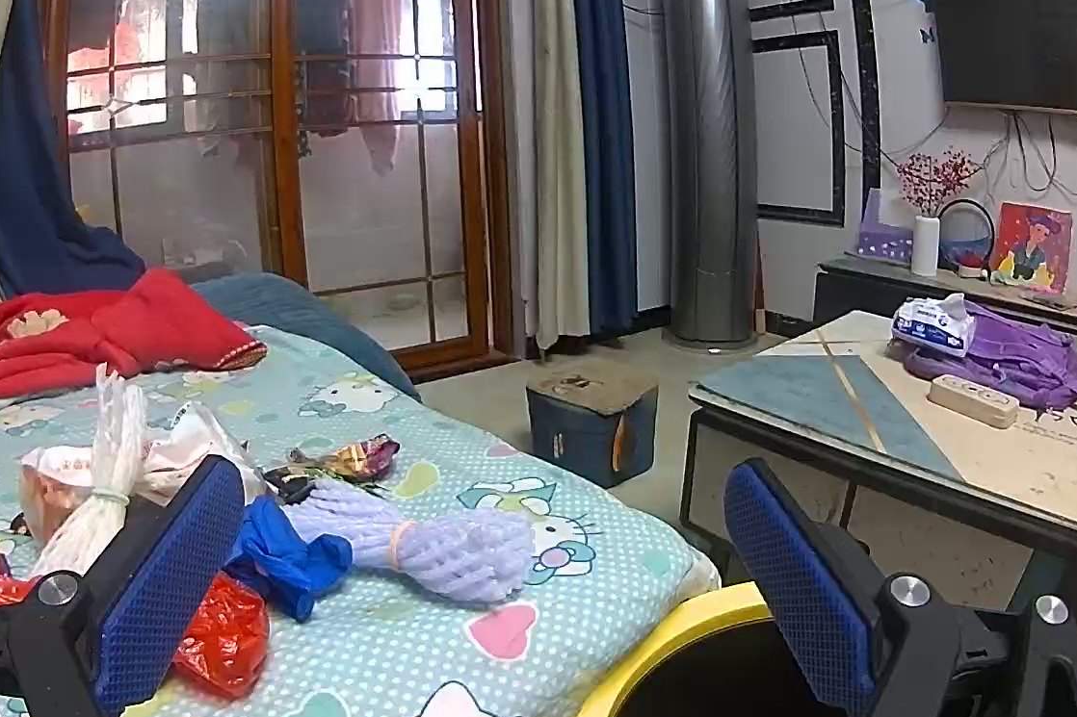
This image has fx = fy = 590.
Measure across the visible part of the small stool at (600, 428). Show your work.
Physical size ≈ 32.0 cm
Edge pixels: (529, 428), (655, 428)
Size in the image = 655 - 529 = 126 px
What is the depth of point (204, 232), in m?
1.837
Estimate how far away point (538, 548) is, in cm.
31.4
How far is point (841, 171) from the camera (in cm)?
205.2
